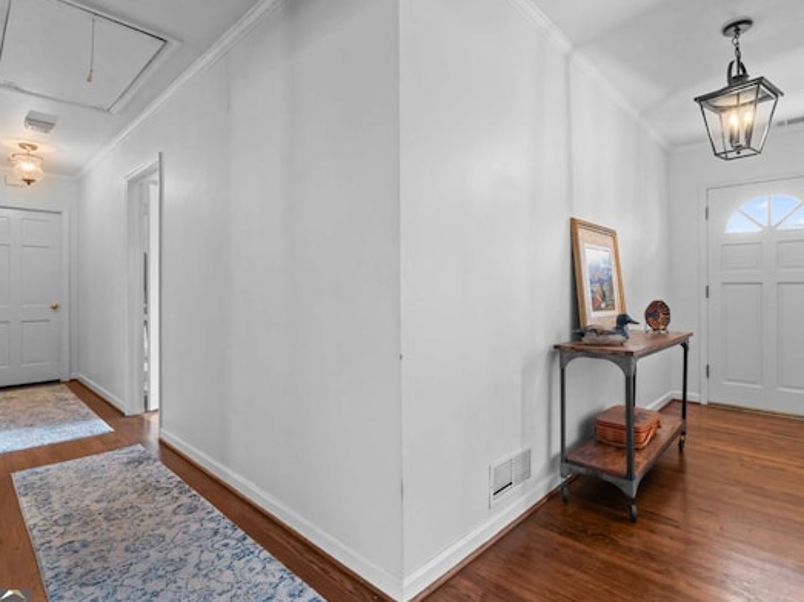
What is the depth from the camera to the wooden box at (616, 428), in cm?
267.6
